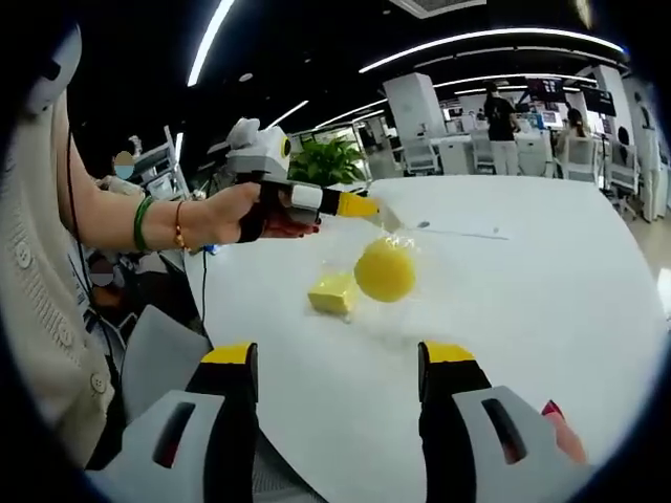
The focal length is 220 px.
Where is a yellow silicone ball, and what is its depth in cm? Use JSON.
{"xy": [385, 269], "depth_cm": 24.4}
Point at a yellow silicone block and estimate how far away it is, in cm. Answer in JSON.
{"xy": [331, 296], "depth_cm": 38.7}
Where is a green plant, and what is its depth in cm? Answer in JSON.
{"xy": [325, 165], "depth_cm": 83.1}
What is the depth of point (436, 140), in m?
2.73
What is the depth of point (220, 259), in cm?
94.1
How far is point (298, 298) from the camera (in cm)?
48.4
